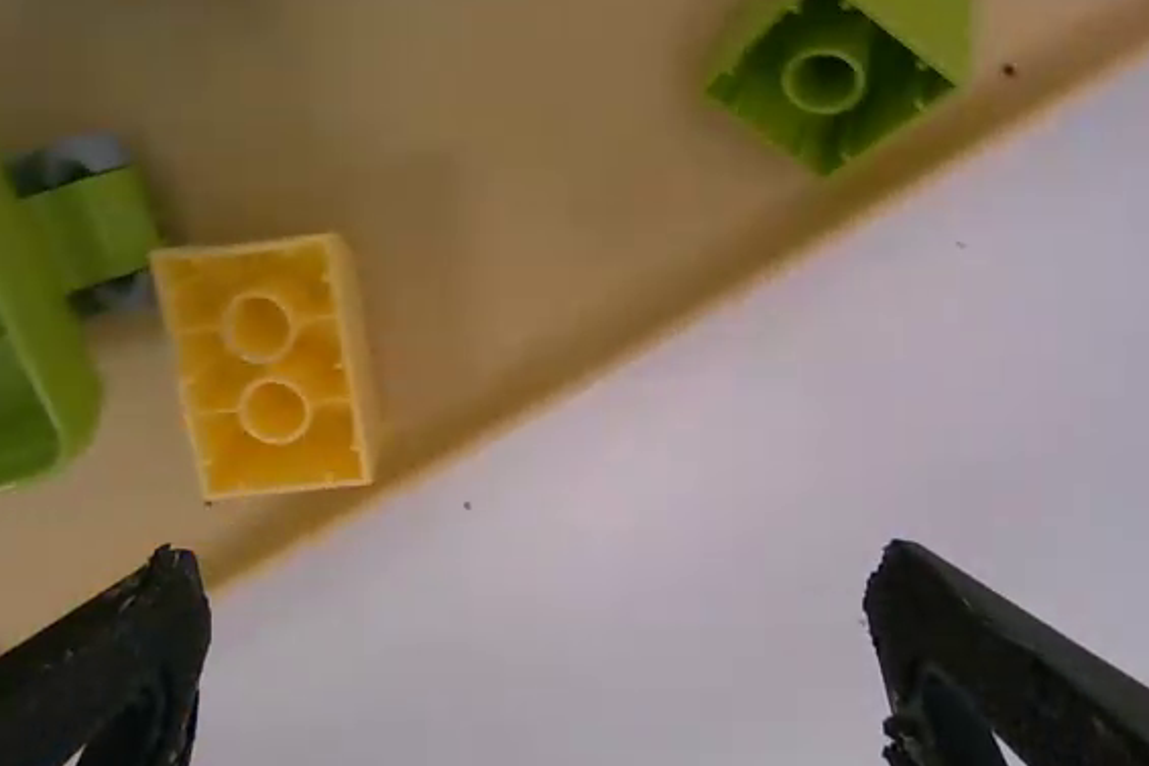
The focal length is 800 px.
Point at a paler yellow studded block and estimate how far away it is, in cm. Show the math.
Position in the image: (263, 317)
Edge pixels: (254, 244), (279, 490)
Span in pixels = √((279 - 254)² + (490 - 244)²) = 247 px
Real span ≈ 4.8 cm
Distance = focal length × real span / span in pixels = 800 × 4.8 / 247 = 15.5 cm
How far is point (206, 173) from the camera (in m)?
0.159
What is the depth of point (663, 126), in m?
0.159
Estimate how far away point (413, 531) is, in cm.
18.2
